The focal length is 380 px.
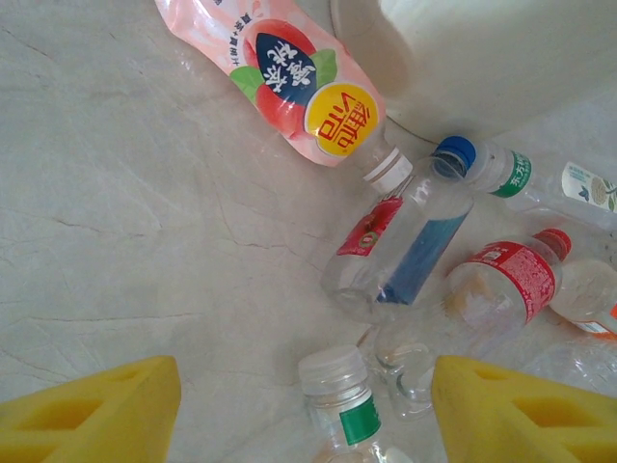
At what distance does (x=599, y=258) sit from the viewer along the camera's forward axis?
352mm

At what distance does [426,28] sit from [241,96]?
130 millimetres

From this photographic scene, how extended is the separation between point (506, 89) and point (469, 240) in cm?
13.3

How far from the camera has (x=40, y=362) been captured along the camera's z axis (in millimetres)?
197

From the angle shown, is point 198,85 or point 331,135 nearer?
point 331,135

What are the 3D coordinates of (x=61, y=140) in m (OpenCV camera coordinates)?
(-0.141, -0.054, 0.218)

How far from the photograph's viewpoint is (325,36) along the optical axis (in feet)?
0.756

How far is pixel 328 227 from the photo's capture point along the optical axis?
27.9 cm

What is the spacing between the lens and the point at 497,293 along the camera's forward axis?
0.269 meters

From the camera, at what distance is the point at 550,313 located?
36.0 centimetres

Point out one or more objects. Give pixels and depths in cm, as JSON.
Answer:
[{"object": "red-labelled bottle", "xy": [506, 280], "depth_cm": 26.8}, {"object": "blue-capped bottle", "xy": [405, 242], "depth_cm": 24.8}, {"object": "green-labelled bottle", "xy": [339, 391], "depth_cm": 21.8}, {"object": "pink peach-printed bottle", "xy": [300, 87], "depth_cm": 22.4}]

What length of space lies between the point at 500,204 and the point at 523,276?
0.352 feet

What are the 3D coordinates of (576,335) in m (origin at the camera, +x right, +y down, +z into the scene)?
(0.270, 0.101, 0.369)

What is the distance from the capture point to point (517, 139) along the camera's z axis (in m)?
0.385

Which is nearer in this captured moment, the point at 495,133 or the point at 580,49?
the point at 580,49

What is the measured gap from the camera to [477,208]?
0.346 m

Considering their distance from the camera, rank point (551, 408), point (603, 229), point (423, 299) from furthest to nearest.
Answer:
point (603, 229) > point (423, 299) > point (551, 408)

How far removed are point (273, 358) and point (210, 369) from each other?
40mm
